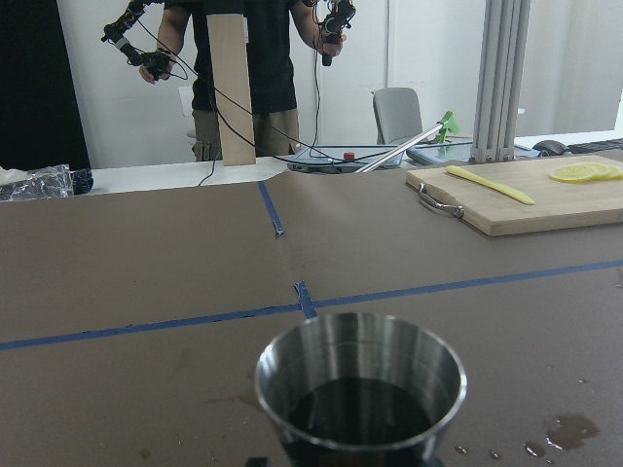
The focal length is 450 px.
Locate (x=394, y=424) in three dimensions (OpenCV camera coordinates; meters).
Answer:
(0.022, 0.051, 0.122)

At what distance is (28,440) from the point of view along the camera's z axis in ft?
0.795

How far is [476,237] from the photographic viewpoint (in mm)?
475

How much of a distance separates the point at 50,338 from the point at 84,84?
231.4 cm

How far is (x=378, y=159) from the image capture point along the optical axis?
115.9 cm

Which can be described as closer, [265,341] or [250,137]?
[265,341]

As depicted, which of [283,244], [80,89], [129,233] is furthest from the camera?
[80,89]

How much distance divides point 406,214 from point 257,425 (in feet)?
1.189

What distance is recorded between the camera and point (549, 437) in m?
0.230

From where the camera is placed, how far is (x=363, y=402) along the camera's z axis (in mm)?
125

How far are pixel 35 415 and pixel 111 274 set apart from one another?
0.184m

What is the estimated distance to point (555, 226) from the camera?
481mm

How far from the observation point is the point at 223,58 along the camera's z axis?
1197mm

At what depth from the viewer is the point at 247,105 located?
1248mm

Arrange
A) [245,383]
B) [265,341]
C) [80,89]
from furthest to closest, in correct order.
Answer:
1. [80,89]
2. [265,341]
3. [245,383]

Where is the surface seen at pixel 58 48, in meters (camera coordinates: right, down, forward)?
(-1.170, -0.871, 2.086)

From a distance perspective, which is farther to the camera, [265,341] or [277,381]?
[265,341]

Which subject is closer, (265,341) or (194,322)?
(265,341)

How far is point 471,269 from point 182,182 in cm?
89.7

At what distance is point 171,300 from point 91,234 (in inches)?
8.49

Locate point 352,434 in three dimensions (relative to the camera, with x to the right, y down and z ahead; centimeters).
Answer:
(1.1, 5.5, 12.6)

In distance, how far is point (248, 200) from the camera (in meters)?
0.629

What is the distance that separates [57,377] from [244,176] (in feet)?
3.044
